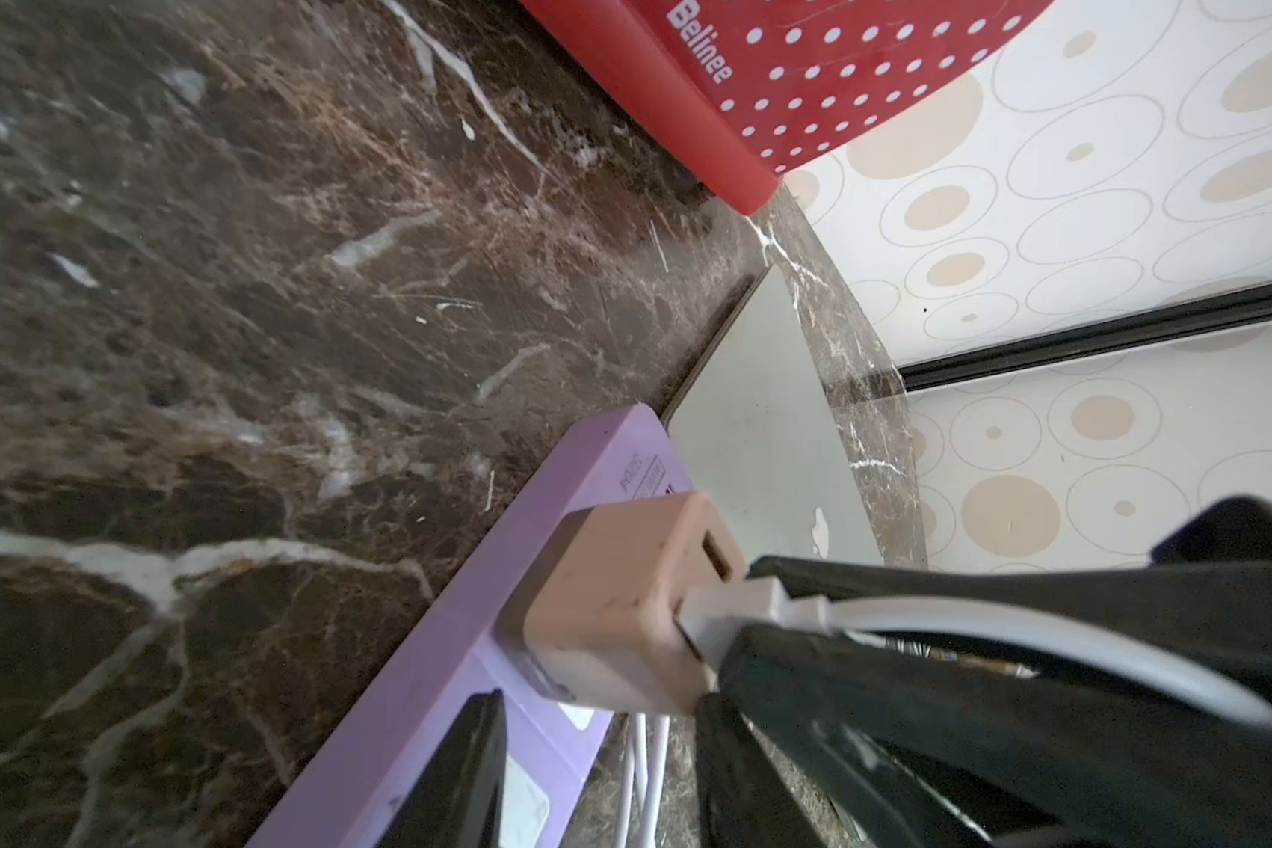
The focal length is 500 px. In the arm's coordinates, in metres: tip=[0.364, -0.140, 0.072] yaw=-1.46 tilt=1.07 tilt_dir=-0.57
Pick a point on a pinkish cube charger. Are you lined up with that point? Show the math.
Pinkish cube charger: pixel (622, 600)
Spot straight below the gripper: (420, 681)
Gap right in the picture ≈ -0.002 m
Gap up in the picture ≈ 0.019 m
Picture right, in the arm's axes = (cos(yaw), sin(yaw)) = (cos(-1.46), sin(-1.46)) = (0.111, -0.994)
Picture up, in the arm's axes = (-sin(yaw), cos(yaw)) = (0.994, 0.111)
Move = gap right * picture right + gap up * picture up = -0.002 * (0.111, -0.994) + 0.019 * (0.994, 0.111) = (0.019, 0.004) m
Goal = tip + move = (0.364, -0.140) + (0.019, 0.004) = (0.383, -0.136) m
Length of the move = sqrt(0.019^2 + 0.004^2) = 0.019 m
Lined up (within 0.02 m)? 0.019 < 0.02, so yes
